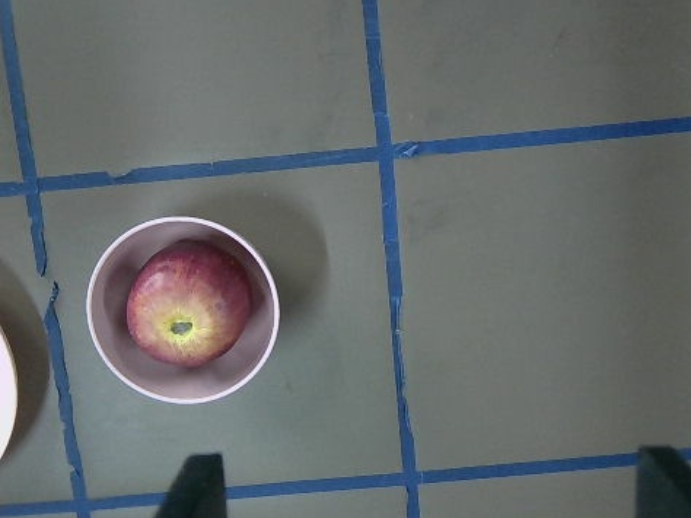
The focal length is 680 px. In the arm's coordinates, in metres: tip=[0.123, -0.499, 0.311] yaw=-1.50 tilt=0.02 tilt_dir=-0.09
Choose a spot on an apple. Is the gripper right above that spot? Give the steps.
Apple: pixel (188, 315)
Where the gripper would land: (396, 269)
Gap right in the image: about -0.125 m
Gap up in the image: about -0.016 m
Image right, in the arm's axes = (cos(yaw), sin(yaw)) = (cos(-1.50), sin(-1.50)) = (0.071, -0.997)
Image up, in the arm's axes = (-sin(yaw), cos(yaw)) = (0.997, 0.071)
Move = gap right * image right + gap up * image up = -0.125 * (0.071, -0.997) + (-0.016) * (0.997, 0.071) = (-0.025, 0.123) m
New position = tip + move = (0.123, -0.499) + (-0.025, 0.123) = (0.098, -0.376) m
Length of the move = sqrt((-0.025)^2 + 0.123^2) = 0.126 m
Lined up (within 0.02 m)? 0.126 >= 0.02, so no
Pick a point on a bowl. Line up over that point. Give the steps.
Bowl: pixel (104, 339)
Where the gripper would land: (396, 269)
Gap right in the image: about -0.186 m
Gap up in the image: about -0.034 m
Image right, in the arm's axes = (cos(yaw), sin(yaw)) = (cos(-1.50), sin(-1.50)) = (0.071, -0.997)
Image up, in the arm's axes = (-sin(yaw), cos(yaw)) = (0.997, 0.071)
Move = gap right * image right + gap up * image up = -0.186 * (0.071, -0.997) + (-0.034) * (0.997, 0.071) = (-0.047, 0.183) m
New position = tip + move = (0.123, -0.499) + (-0.047, 0.183) = (0.076, -0.316) m
Length of the move = sqrt((-0.047)^2 + 0.183^2) = 0.189 m
Lined up to begin with (within 0.02 m)? 0.189 >= 0.02, so no
